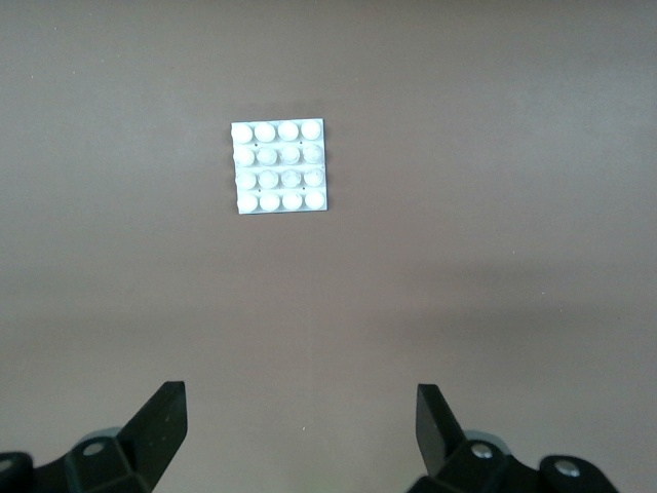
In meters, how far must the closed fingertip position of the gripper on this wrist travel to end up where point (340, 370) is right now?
0.476

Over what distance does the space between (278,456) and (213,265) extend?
1.091 ft

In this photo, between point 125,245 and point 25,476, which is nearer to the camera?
point 25,476

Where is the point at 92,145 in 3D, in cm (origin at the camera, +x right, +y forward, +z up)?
(-34.1, 56.3, 14.7)

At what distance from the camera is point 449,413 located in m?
0.137

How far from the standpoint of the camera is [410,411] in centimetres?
63.2

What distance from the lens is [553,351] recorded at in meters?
0.613

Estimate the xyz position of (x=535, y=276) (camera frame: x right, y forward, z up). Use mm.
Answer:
(307, 593, -43)

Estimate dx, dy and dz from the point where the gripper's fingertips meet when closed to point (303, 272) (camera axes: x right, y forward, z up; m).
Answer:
(-0.031, 0.430, 0.023)

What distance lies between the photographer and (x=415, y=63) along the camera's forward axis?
543 mm

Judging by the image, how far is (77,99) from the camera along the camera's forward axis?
552 mm

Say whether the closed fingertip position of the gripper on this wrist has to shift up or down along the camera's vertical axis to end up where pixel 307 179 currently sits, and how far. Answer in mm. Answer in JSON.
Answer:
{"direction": "up", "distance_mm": 157}

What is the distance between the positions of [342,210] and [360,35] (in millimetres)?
239

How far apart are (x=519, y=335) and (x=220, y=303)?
46.2 centimetres

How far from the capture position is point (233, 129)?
0.550 m

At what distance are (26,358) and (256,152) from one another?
0.489 meters

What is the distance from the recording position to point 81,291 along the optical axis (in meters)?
0.600

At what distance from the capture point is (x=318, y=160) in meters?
0.560

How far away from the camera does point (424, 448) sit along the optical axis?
0.149 meters

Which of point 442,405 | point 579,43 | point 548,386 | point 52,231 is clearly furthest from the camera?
point 548,386

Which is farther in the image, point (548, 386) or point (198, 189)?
point (548, 386)

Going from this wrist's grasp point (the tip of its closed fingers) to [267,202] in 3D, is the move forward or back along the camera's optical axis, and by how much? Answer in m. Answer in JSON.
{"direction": "forward", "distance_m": 0.407}

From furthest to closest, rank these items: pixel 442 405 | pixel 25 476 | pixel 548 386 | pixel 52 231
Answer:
pixel 548 386, pixel 52 231, pixel 442 405, pixel 25 476

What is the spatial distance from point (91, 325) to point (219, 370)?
208 mm

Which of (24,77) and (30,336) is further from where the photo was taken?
(30,336)

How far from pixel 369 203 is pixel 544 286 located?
0.294 m

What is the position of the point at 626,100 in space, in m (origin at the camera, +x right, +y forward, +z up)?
(0.413, 0.549, 0.207)
